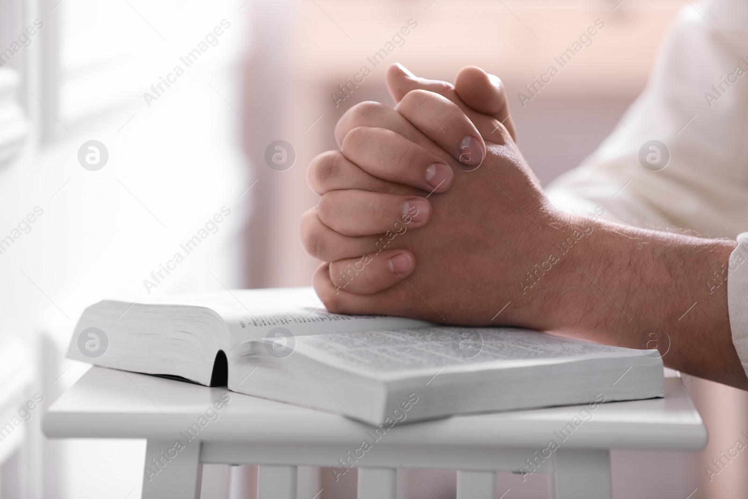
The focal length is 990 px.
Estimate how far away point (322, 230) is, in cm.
55.7
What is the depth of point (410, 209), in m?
0.533
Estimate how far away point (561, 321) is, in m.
0.540
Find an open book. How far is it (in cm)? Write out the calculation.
Position in the image: (355, 355)
Endpoints: (76, 333), (660, 386)
Apparent span = √((660 - 76)² + (386 - 333)²) = 586 px
Actual span ≈ 27.0 cm
Distance from the camera = focal length · actual span / apparent span = 990 · 27.0 / 586 = 45.6 cm
